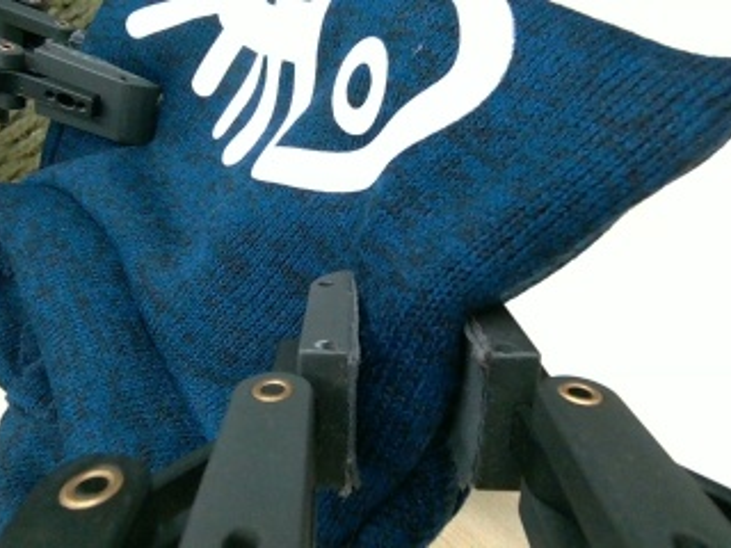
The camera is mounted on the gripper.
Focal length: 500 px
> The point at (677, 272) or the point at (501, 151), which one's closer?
point at (501, 151)
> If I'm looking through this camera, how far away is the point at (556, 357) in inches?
8.3
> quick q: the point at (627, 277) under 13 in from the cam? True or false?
true
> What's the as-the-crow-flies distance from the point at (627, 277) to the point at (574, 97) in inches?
6.8
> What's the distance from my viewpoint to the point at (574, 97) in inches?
2.9
